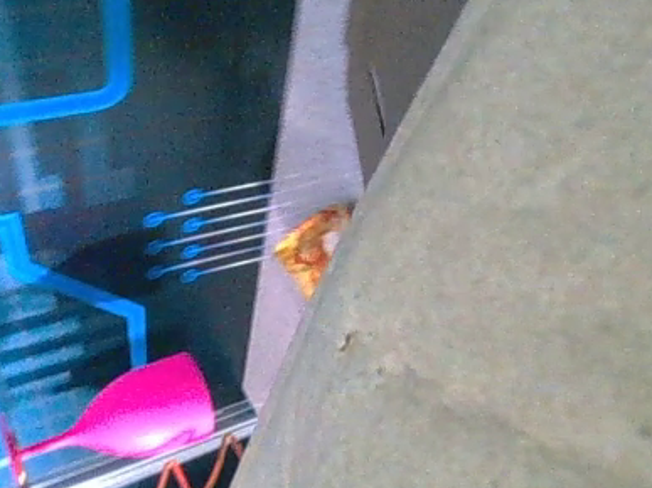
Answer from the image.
Q: Compare the depth of the point at (162, 270) and the point at (253, 298). Which is farther?
A: the point at (253, 298)
Q: What's the camera's distance to the point at (53, 251)?
A: 59.0cm
Q: For this image, determine the depth of the point at (140, 397).
A: 57.0cm
Q: What is the distance between the camera and the point at (243, 108)?
A: 59.2cm
Q: Could you work out the distance between the point at (123, 201) and the point at (169, 436)?
A: 21.9cm
Q: Is the point at (123, 201) more distant from the camera than 20cm? Answer yes or no.
A: yes
Q: Give me the depth of the point at (169, 436).
A: 58.4cm
Q: How far does the point at (243, 108) sit from the point at (53, 251)?
A: 21.6cm
